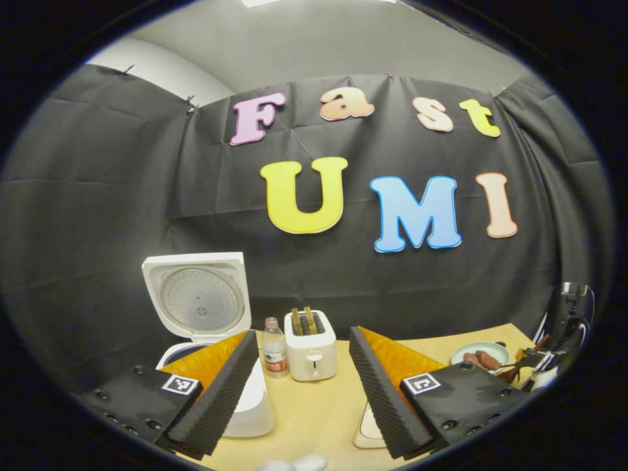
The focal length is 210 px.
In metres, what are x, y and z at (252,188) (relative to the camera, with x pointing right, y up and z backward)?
(-0.264, 0.235, -0.859)

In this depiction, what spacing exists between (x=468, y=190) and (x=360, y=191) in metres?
0.480

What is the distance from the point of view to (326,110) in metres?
0.822

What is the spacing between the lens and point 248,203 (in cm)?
85.9

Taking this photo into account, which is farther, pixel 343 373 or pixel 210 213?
pixel 210 213

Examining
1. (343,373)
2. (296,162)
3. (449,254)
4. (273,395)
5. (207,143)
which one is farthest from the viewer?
(207,143)

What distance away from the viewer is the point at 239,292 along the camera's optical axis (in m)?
0.448

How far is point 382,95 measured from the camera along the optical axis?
2.471ft

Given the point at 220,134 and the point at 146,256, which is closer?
the point at 146,256

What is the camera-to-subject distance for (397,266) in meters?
0.750

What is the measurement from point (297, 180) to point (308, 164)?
8.8 centimetres

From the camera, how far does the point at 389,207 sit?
750 millimetres

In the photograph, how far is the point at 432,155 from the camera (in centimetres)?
71.4

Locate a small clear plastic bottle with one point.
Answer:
[275, 350]

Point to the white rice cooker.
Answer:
(254, 409)

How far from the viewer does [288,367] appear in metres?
0.506

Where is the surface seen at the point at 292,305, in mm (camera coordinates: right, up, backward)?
(-90, -334, -833)

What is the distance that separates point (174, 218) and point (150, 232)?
0.565 feet

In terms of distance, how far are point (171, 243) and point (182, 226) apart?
0.121 m
